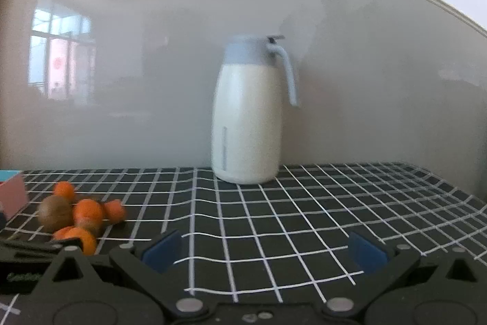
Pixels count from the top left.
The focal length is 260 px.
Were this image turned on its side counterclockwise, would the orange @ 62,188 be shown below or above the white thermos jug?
below
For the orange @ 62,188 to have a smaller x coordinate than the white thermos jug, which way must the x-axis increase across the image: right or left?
right
